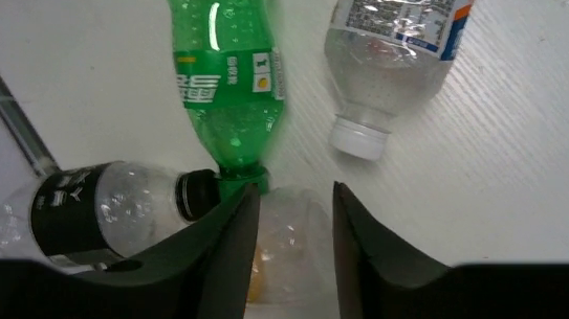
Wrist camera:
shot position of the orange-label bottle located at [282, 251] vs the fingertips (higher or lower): Lower.
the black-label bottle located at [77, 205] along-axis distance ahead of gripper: 3.9 centimetres.
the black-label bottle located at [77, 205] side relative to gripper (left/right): Left.
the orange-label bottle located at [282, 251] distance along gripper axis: 1.4 centimetres.
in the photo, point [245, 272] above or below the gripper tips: Below.
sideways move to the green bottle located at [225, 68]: Left by 4.0 centimetres.
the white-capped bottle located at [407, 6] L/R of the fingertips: Right.
